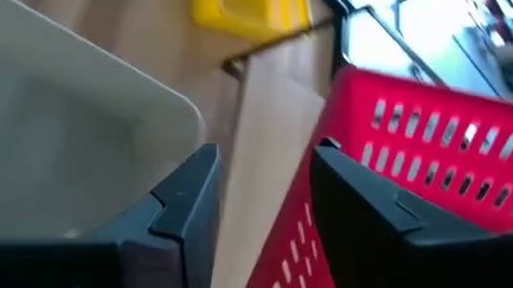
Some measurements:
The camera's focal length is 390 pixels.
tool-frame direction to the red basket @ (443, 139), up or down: down
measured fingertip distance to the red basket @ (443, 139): 141 mm
